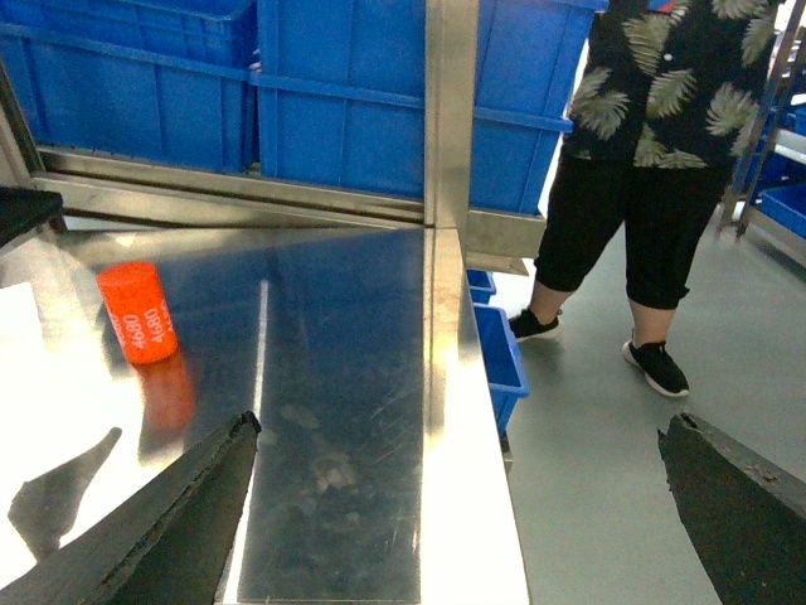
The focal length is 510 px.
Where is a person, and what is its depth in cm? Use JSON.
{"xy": [642, 150], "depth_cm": 134.8}
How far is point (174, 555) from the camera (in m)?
0.077
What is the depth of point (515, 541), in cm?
31.0
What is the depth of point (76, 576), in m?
0.064
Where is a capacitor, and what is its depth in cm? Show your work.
Pixel: (140, 313)
Opposite edges: (122, 262), (155, 362)
Apparent span = sqrt((155 - 122)^2 + (362 - 262)^2) = 105 px
Actual span ≈ 9.5 cm
Distance = focal length * actual span / apparent span = 510 * 9.5 / 105 = 46.1 cm
